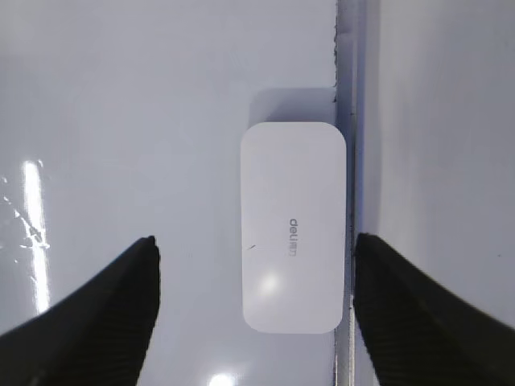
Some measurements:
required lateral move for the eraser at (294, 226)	Right
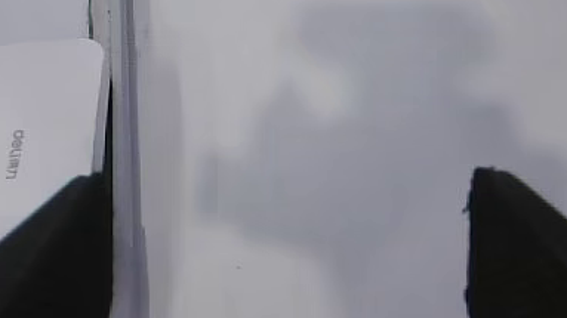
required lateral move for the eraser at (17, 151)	Left
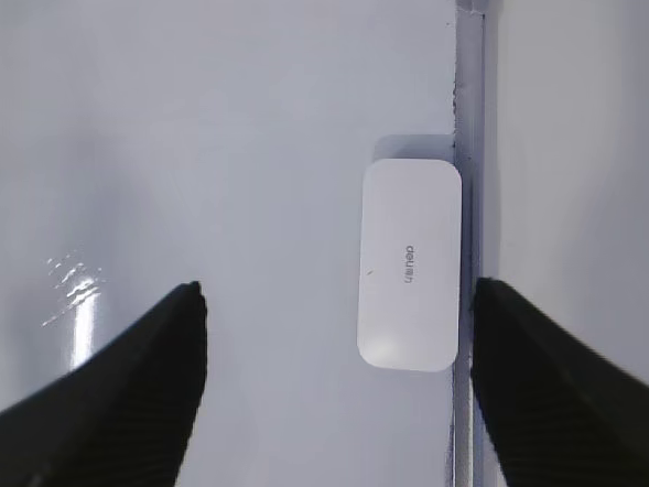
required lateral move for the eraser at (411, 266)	Right
